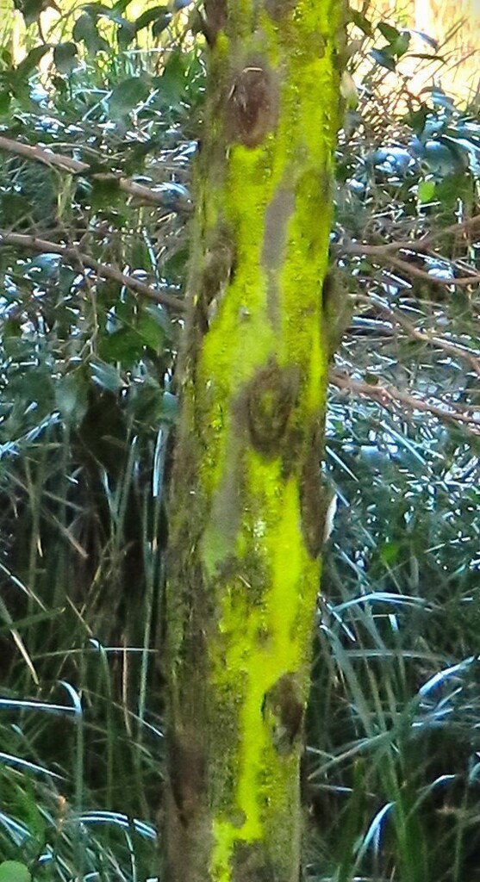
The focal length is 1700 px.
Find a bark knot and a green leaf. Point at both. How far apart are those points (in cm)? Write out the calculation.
Bark knot: at (252, 104), depth ≈ 169.0 cm
Green leaf: at (173, 79), depth ≈ 227.0 cm
Difference in the image plane ≈ 17.9 cm
Depth difference = 227.0 − 169.0 = 58.0 cm
Straight-line distance = √(difference in the image plane² + depth difference²) = √(17.9² + 58.0²) = 60.7 cm
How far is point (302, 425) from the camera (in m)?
1.710
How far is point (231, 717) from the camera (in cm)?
170.9
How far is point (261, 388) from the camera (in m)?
1.690
